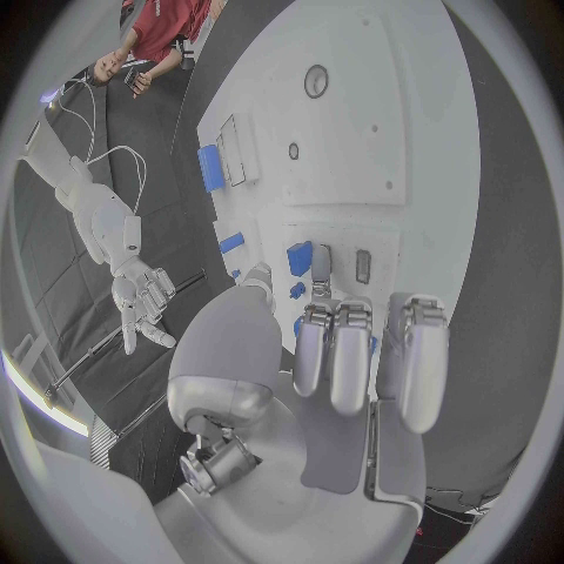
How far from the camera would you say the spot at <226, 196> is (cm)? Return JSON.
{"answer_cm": 25.1}
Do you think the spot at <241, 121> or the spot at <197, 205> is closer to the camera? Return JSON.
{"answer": "spot at <241, 121>"}
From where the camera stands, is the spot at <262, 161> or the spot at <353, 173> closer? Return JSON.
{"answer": "spot at <353, 173>"}
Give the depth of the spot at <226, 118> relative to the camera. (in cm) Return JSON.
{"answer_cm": 16.8}
